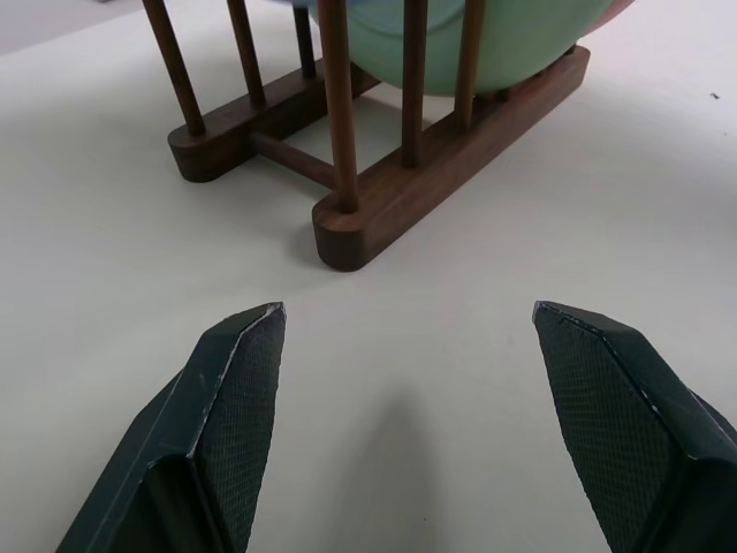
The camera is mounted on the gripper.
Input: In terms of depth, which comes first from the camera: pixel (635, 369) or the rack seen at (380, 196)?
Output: pixel (635, 369)
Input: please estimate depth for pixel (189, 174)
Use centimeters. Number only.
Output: 20.3
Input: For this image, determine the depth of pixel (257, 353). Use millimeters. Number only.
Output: 84
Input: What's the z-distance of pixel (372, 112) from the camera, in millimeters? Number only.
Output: 250
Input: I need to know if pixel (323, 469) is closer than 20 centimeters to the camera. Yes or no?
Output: Yes.
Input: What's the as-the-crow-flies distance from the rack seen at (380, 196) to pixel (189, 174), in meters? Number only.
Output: 0.094
